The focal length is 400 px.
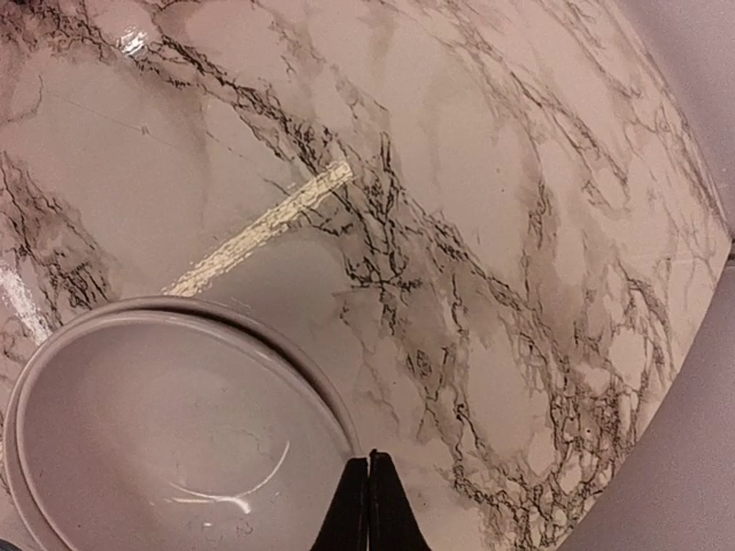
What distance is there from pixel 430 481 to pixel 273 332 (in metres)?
0.116

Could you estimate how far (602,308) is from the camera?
9.16 inches

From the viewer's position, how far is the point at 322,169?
181 mm

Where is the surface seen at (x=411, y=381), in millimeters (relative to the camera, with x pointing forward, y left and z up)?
(189, -26, -54)

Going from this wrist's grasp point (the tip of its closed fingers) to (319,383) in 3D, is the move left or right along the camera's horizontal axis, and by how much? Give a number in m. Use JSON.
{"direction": "left", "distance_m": 0.020}

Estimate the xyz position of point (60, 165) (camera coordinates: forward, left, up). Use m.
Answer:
(0.144, 0.139, 0.050)

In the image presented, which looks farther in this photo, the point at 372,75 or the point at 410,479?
the point at 372,75

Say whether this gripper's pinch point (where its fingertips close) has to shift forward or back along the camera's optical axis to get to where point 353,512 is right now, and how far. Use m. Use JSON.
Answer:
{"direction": "back", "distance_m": 0.027}

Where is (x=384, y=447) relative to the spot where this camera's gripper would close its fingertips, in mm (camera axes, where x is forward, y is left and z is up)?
(89, -10, -35)

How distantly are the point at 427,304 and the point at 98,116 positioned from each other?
0.187m

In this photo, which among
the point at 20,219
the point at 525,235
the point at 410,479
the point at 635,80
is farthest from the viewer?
the point at 635,80

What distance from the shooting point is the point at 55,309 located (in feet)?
0.464

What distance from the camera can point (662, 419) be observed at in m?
0.264

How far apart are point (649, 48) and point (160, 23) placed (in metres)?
0.437

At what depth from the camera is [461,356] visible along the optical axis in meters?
0.198

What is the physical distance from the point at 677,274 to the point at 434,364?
25.4 centimetres

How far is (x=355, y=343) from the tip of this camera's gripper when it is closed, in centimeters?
9.0

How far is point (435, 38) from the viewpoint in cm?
20.5

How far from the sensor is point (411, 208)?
0.193 metres

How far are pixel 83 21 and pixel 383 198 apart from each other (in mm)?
192

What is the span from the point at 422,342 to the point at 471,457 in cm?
7.5

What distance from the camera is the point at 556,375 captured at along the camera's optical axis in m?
0.218

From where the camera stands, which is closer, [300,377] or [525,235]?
[300,377]

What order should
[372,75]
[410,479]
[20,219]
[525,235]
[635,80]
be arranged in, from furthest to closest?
1. [635,80]
2. [525,235]
3. [372,75]
4. [20,219]
5. [410,479]

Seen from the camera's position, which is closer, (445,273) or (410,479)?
(410,479)

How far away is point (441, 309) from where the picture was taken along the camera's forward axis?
0.642 ft

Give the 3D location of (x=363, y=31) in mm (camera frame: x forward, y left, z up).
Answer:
(191, -3, 133)
